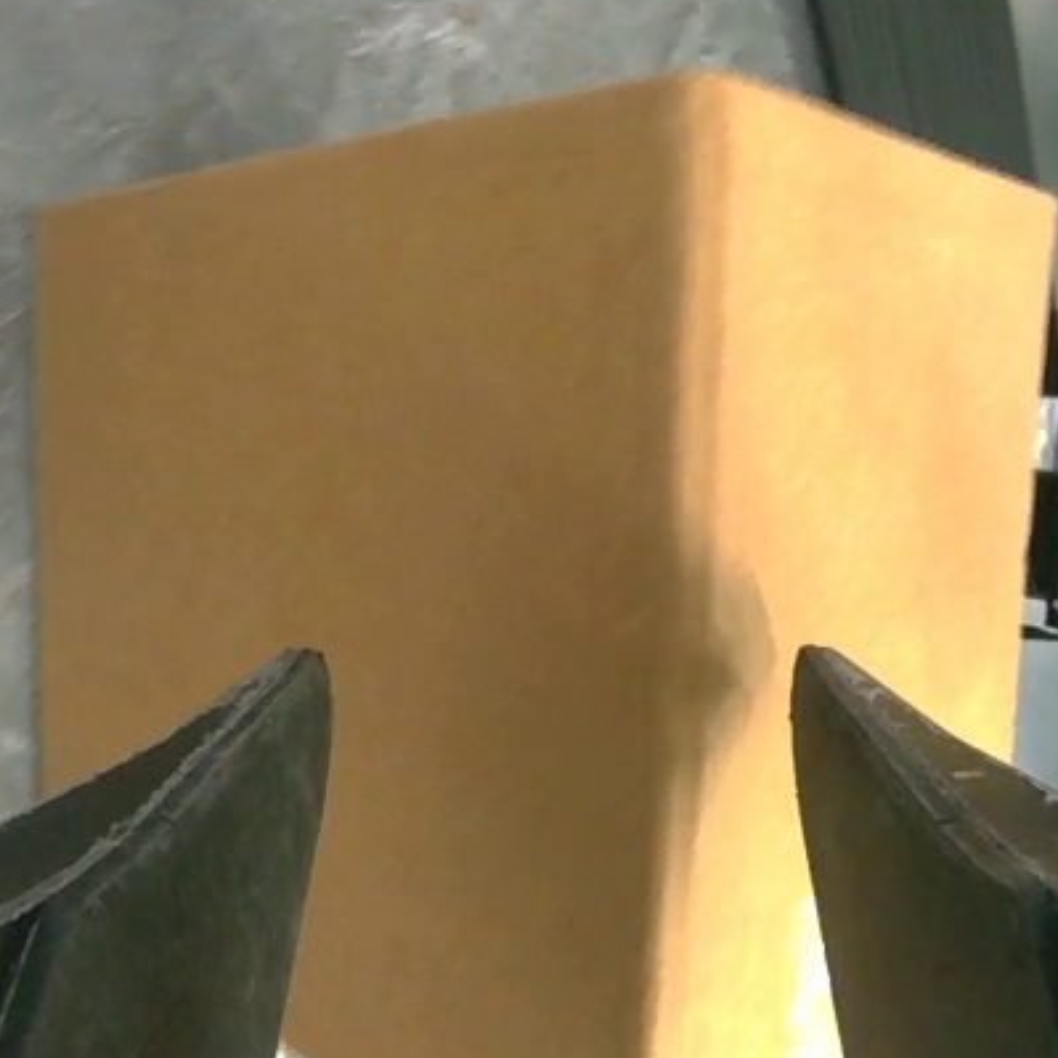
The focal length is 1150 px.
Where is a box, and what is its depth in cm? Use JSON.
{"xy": [539, 388], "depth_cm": 15.4}
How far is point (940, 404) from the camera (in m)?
0.184
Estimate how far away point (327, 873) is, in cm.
19.0
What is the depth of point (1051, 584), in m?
0.528
